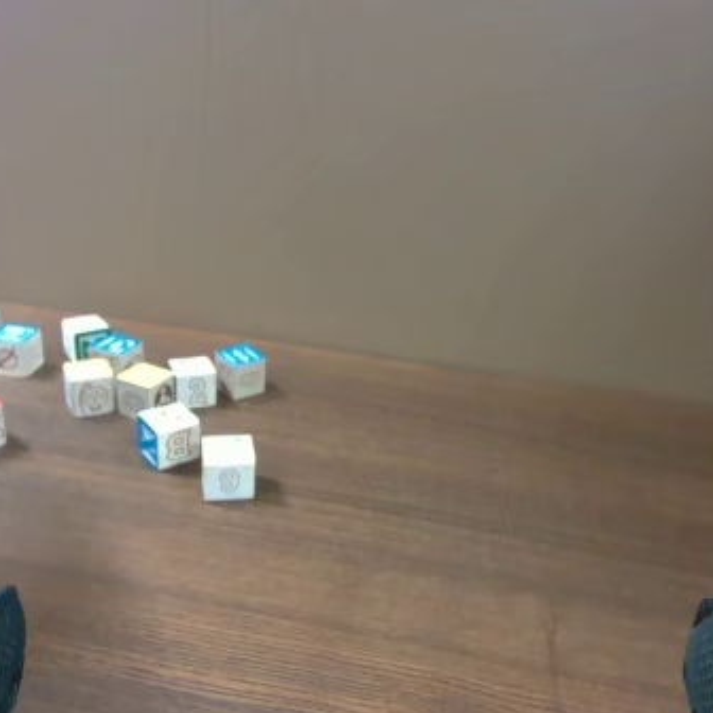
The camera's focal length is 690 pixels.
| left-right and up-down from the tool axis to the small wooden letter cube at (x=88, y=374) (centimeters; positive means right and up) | [-19.1, -12.5] |
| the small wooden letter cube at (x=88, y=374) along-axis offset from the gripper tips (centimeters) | 36.8 |
